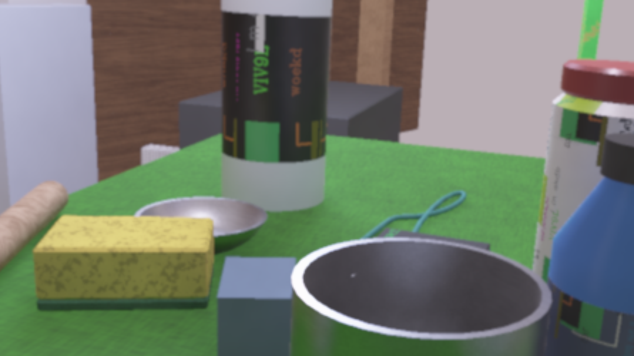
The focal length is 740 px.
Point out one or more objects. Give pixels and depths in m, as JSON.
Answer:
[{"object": "bottle", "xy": [623, 332], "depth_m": 0.237}, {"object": "sponge", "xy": [126, 264], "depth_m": 0.405}, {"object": "block", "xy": [254, 313], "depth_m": 0.344}]

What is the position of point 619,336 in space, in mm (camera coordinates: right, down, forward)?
(101, 53, 238)

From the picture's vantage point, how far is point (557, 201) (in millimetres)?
340

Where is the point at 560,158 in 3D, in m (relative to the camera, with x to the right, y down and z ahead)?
(0.114, -0.009, 0.336)

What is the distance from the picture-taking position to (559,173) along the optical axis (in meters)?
0.338

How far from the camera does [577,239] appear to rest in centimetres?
24.9

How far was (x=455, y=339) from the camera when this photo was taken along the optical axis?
0.662 ft

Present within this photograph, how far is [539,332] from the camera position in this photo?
0.715 ft

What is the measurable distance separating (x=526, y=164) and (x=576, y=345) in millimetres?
578

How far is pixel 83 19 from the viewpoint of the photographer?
251.9 cm

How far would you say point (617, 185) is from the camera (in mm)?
245

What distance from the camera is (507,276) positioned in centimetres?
26.3
